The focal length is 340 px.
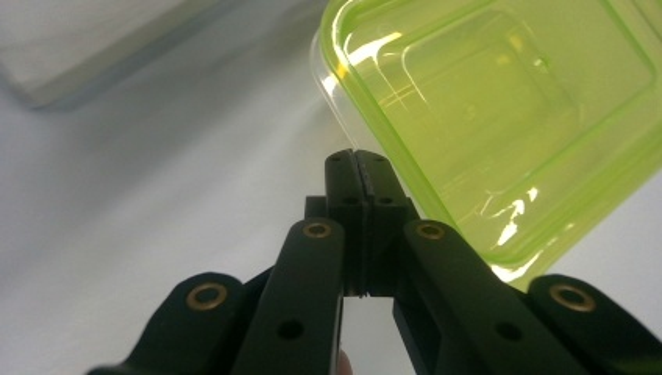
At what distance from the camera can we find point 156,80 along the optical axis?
0.14 meters

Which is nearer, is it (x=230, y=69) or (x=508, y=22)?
(x=230, y=69)

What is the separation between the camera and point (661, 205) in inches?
7.27

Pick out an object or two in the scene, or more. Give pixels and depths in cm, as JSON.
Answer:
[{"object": "translucent lime-green plastic container", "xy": [501, 117], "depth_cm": 17.5}]

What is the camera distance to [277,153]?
14.4cm

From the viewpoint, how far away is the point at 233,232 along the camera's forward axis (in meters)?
0.13

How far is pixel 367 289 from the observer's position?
8.6 cm

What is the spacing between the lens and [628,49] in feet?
0.67

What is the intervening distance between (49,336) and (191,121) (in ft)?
0.30

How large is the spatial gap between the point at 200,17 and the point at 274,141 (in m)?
0.06

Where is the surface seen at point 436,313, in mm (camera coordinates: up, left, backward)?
(-22, -19, -60)

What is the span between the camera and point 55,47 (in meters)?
0.12

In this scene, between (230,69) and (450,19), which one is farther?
(450,19)

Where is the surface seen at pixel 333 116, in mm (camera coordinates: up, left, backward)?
(32, -1, -151)

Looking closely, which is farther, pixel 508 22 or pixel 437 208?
pixel 508 22

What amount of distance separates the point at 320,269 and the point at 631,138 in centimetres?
21.9

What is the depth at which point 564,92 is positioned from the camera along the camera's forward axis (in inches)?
7.36

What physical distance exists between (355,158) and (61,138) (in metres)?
0.11
